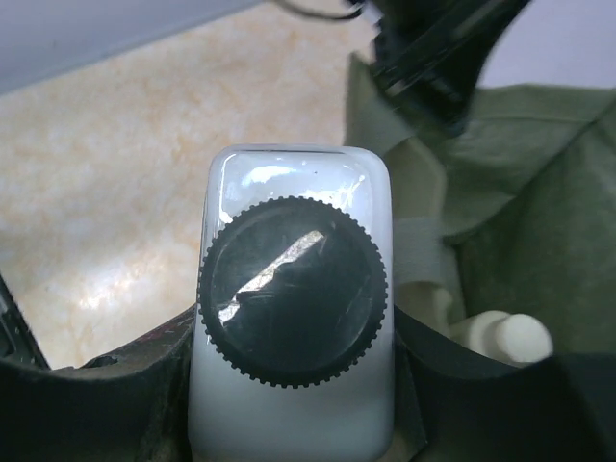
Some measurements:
In three-dimensional space, how far apart are the surface at (273, 429) and the surface at (239, 153)?
a: 111 mm b: 59 mm c: 206 mm
b
How far apart, point to point, are the surface at (527, 71) and the surface at (123, 33)?
a: 653 mm b: 1279 mm c: 333 mm
a
Can you tell how far the surface at (123, 33) is from the camera?
a: 1946 mm b: 1100 mm c: 621 mm d: 351 mm
c
How far does the surface at (493, 413) sit from the surface at (195, 140)?
a: 560 mm b: 398 mm
a
